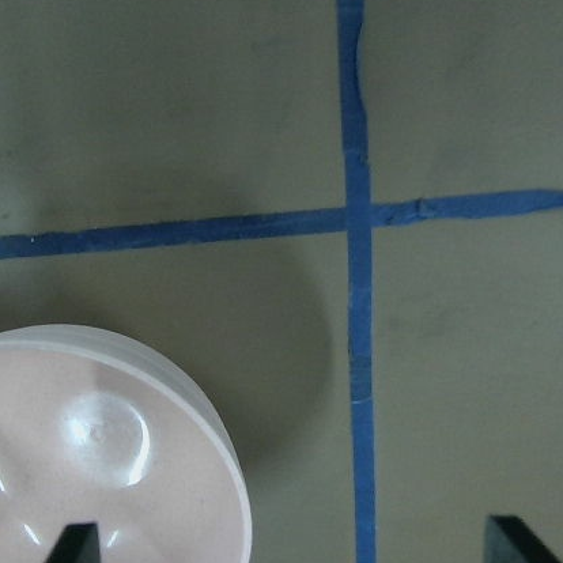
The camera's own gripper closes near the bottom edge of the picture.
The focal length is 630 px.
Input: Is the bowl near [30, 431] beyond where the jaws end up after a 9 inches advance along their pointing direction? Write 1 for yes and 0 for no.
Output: 0
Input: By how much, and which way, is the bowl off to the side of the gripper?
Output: 4.2 inches to the left
